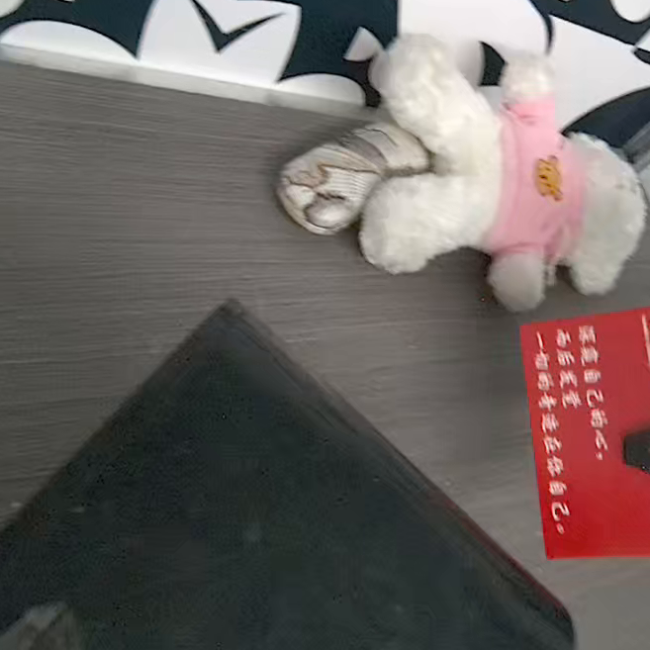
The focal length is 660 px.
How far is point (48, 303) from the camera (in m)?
0.416
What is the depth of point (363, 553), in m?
0.238
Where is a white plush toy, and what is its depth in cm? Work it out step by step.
Position in the image: (526, 192)
Edge pixels: (354, 130), (644, 219)
Apparent size = sqrt((644 - 354)**2 + (219 - 130)**2) = 303 px
Physical size ~ 29.4 cm
Depth = focal length * physical size / apparent size = 660 * 29.4 / 303 = 64.0 cm
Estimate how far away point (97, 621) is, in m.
0.189
